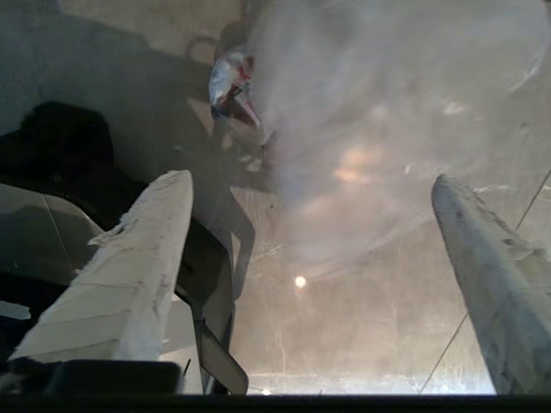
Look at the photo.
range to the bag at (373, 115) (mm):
487
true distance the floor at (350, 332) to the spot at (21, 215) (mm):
529
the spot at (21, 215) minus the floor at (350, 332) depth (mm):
-328
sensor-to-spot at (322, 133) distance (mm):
506
